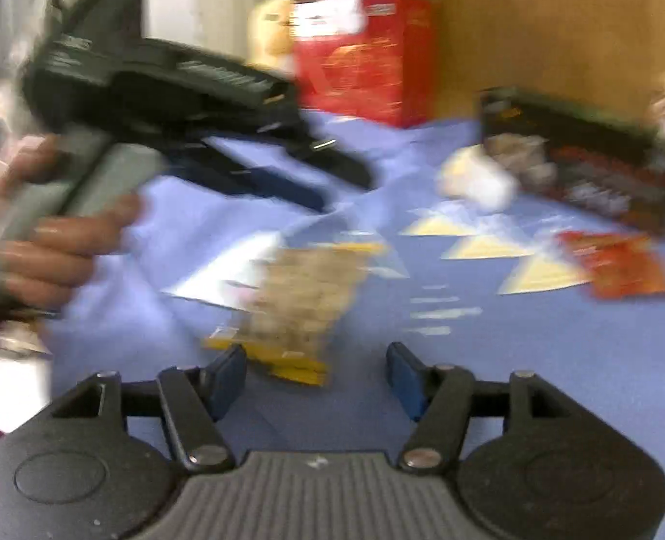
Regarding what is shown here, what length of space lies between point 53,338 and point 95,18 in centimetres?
20.8

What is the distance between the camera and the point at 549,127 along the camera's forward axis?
0.812 ft

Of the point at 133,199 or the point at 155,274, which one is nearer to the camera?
the point at 133,199

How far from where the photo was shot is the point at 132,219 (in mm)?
154

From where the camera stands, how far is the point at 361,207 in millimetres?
285

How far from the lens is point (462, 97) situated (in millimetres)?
504

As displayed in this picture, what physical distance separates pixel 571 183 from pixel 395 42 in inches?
11.77

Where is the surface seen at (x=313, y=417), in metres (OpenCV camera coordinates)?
(-0.008, 0.064, 0.148)

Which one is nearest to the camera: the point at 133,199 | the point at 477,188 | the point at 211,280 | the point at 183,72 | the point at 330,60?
the point at 183,72

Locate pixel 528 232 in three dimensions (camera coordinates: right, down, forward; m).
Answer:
(0.147, -0.027, 0.242)

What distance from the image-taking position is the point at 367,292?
0.207 meters

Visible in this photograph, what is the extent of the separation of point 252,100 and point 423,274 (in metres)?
0.143

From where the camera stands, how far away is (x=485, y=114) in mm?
282

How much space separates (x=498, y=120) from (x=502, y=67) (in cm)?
25.4

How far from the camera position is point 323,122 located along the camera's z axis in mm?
502

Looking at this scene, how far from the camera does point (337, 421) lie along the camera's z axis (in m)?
0.145

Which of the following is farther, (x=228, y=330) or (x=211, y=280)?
(x=211, y=280)
